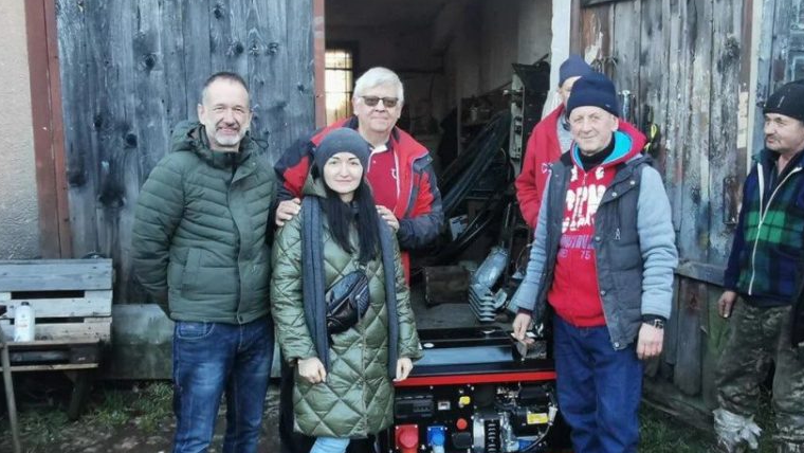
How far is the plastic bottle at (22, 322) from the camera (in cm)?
459.0
